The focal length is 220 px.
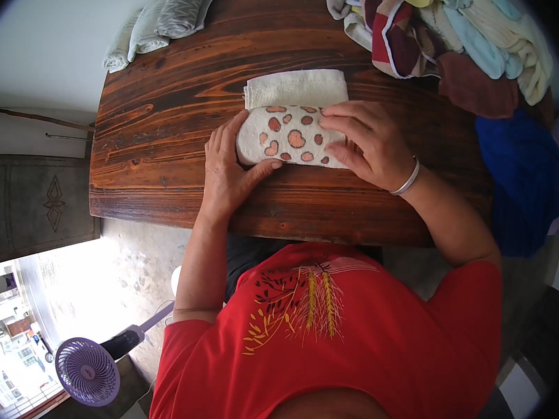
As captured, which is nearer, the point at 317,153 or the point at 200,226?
the point at 317,153

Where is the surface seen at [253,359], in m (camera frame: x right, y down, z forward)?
(-0.023, 0.150, 0.177)

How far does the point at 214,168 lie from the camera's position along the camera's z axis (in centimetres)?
27.8

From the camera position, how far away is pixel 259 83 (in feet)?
1.010

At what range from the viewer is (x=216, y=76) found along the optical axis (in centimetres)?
32.7

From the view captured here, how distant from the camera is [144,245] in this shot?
131.5 centimetres

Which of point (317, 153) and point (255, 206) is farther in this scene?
point (255, 206)

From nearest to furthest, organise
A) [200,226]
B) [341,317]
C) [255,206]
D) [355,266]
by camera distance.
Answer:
[341,317]
[355,266]
[200,226]
[255,206]

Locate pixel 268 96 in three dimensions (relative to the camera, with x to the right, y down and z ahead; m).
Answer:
(-0.015, -0.179, 0.307)

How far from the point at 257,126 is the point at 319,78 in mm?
142

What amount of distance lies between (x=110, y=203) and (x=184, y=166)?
24.7cm

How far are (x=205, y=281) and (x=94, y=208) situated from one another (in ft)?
1.333

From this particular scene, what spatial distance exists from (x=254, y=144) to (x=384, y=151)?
160 mm

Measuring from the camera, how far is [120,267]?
1447 millimetres

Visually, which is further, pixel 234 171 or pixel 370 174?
pixel 234 171

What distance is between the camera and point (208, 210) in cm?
29.6

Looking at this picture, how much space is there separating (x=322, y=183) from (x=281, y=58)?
0.230m

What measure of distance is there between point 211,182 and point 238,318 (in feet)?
0.601

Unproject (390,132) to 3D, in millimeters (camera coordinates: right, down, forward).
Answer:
(131, -89, 216)

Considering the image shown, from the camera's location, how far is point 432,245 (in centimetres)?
28.7

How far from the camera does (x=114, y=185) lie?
1.270ft

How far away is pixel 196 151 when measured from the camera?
342 millimetres

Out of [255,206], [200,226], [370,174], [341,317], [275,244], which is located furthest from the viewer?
[275,244]
